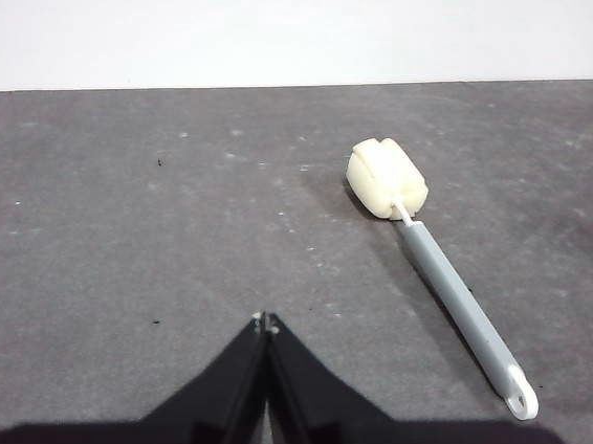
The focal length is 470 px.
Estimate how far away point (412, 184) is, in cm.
39.9
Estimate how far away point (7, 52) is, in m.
0.668
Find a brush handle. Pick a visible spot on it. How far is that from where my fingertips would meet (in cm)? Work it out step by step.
Where the fingertips would meet: at (265, 330), depth ≈ 13.3 cm
Brush handle: at (496, 359), depth ≈ 26.2 cm
Forward = object depth − fingertip depth = 26.2 − 13.3 = 12.9 cm
Right of the fingertips ≈ 12.6 cm
Down from the fingertips ≈ 4.2 cm
Straight-line distance = √(forward² + right² + down²) = √(12.9² + 12.6² + 4.2²) = 18.5 cm
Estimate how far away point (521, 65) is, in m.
0.814
